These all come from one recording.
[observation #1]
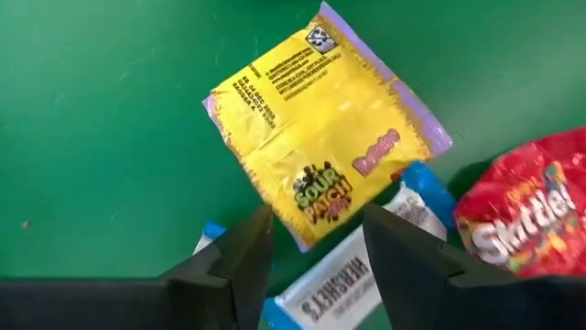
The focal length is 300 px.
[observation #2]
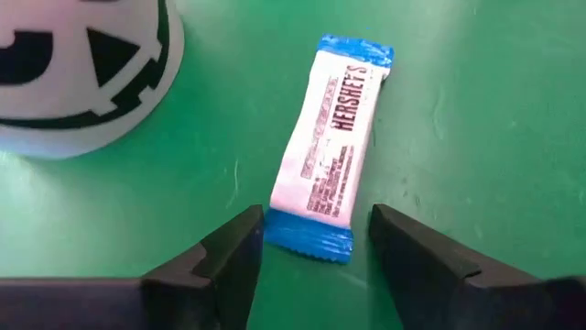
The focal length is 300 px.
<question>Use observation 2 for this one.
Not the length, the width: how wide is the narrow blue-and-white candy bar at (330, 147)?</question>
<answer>roughly 27 mm</answer>
